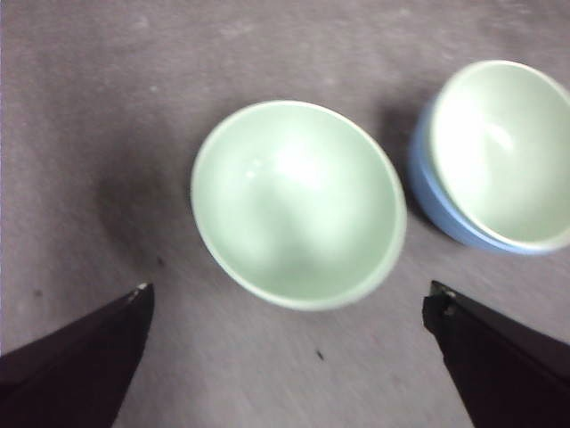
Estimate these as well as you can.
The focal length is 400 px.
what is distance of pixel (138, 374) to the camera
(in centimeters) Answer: 25.0 cm
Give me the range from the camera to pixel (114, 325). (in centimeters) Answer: 10.6 cm
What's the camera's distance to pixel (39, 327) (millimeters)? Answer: 246 mm
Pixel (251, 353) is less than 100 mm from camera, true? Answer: no
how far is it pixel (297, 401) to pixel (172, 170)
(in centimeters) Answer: 18.4 cm
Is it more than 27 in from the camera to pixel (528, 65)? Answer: no
